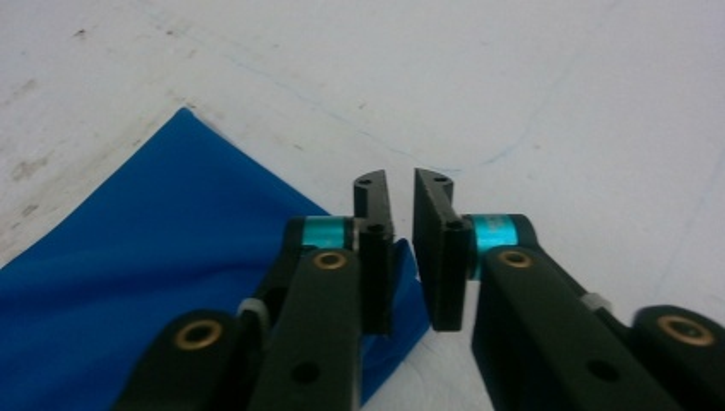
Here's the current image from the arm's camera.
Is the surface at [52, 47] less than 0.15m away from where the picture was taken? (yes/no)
No.
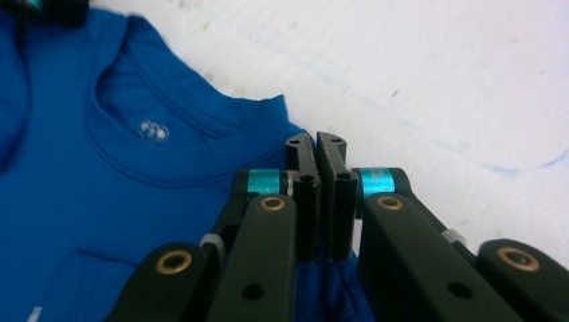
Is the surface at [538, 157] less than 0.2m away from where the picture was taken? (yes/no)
Yes.
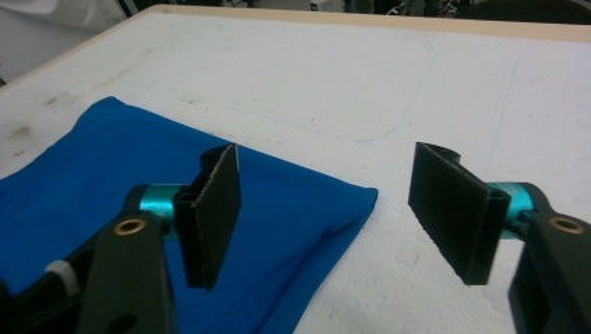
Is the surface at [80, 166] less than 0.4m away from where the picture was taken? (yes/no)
Yes.
